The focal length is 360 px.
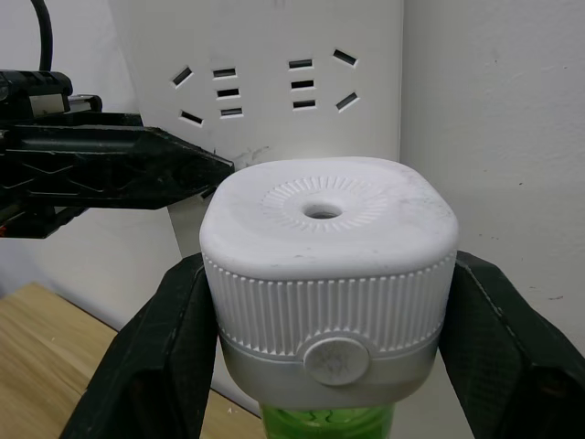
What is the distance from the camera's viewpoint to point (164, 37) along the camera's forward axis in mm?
109

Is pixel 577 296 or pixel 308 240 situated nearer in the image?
pixel 308 240

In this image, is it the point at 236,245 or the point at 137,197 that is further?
the point at 137,197

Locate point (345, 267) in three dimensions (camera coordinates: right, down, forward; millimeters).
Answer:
(10, 8, 65)

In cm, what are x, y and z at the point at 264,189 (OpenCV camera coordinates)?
(-0.7, -0.8, 9.5)

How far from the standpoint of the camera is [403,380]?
2.97 inches

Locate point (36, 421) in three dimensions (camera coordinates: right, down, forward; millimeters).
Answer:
(-235, 183, 325)

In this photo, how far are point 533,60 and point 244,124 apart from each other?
97 mm

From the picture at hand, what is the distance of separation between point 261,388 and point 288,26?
9.8 cm

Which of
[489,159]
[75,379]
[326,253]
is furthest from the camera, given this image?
[75,379]

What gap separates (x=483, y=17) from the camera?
0.12 m

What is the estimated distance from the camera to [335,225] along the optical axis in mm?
75

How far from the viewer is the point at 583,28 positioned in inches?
4.14

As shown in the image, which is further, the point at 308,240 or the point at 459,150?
the point at 459,150

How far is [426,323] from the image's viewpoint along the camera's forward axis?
0.07m

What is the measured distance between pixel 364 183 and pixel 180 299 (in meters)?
0.06

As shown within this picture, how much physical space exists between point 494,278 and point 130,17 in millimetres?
121

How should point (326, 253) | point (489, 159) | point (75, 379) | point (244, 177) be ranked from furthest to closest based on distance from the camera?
point (75, 379) → point (489, 159) → point (244, 177) → point (326, 253)

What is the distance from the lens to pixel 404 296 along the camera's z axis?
0.222 ft

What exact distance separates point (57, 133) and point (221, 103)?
55 mm

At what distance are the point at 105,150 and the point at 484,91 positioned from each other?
0.13m

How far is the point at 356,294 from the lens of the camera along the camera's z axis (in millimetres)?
66

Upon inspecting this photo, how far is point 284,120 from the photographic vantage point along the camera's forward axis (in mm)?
119
